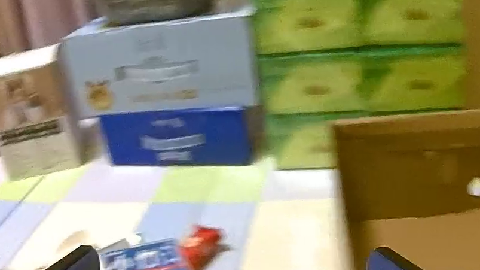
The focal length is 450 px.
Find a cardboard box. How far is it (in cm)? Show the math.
Position in the image: (193, 61)
Opposite edges: (154, 22), (161, 110)
Apparent span = √((161 - 154)² + (110 - 22)²) = 88 px
Physical span ≈ 12.4 cm
Distance = focal length × physical span / apparent span = 450 × 12.4 / 88 = 63.4 cm
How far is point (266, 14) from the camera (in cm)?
52.7
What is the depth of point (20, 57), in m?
0.66
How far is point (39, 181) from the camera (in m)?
0.68
